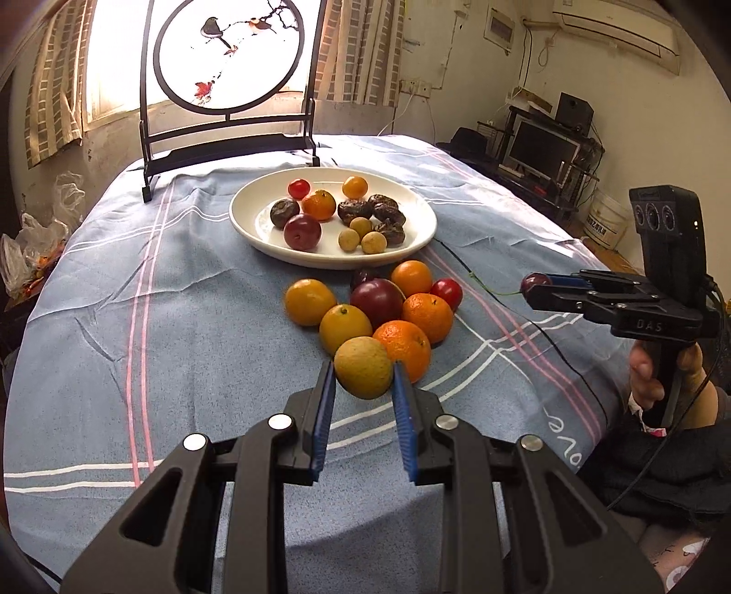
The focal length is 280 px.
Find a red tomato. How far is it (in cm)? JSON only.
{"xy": [379, 309], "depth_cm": 20.9}
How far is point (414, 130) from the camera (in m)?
1.296
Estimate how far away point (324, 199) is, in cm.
32.6
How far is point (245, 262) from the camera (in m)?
0.274
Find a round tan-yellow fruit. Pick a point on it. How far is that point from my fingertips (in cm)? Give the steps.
Where the fingertips would meet: at (361, 373), depth ≈ 13.1 cm
Round tan-yellow fruit: at (363, 368), depth ≈ 10.9 cm
Forward = object depth - fingertip depth = 10.9 - 13.1 = -2.2 cm
Right of the fingertips ≈ 0.1 cm
Down from the fingertips ≈ -0.8 cm
Distance = √(forward² + right² + down²) = √((-2.2)² + 0.1² + (-0.8)²) = 2.3 cm
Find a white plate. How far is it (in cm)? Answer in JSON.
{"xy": [256, 224], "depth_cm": 31.5}
